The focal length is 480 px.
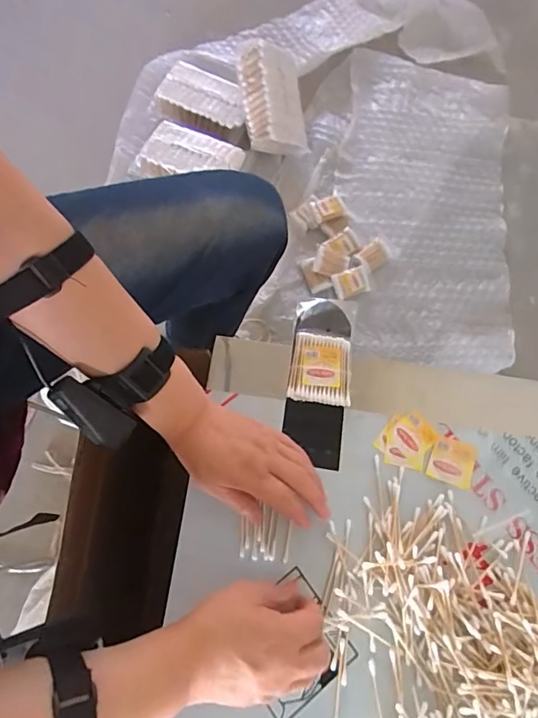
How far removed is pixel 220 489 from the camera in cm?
43.6

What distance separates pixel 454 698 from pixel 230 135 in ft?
3.387

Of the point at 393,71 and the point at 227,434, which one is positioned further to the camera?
the point at 393,71

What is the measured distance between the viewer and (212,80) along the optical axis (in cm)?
108.0

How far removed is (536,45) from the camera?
1232mm

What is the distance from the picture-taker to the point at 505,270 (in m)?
1.043

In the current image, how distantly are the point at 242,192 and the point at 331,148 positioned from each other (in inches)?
26.89

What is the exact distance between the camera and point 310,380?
0.497 m

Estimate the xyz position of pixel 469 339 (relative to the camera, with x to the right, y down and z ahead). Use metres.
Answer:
(0.413, -0.040, 0.995)

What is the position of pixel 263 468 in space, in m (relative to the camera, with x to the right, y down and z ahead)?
(-0.005, 0.097, 0.427)

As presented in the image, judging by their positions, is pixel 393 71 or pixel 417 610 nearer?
pixel 417 610

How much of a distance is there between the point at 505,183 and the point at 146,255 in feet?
3.147

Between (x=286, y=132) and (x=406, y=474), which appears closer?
(x=406, y=474)

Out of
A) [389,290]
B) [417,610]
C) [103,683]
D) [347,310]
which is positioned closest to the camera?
[103,683]

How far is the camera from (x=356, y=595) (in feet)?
1.456

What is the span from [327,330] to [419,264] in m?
0.605

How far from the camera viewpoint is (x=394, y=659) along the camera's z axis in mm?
430

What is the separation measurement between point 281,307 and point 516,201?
1.983 feet

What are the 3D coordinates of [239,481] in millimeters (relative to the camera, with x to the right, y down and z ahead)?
(-26, 107, 423)

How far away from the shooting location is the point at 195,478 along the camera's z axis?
43.0 cm

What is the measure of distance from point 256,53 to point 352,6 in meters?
0.383

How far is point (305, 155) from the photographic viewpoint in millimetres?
1121

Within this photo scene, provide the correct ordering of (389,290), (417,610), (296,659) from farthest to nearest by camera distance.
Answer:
(389,290) > (417,610) > (296,659)
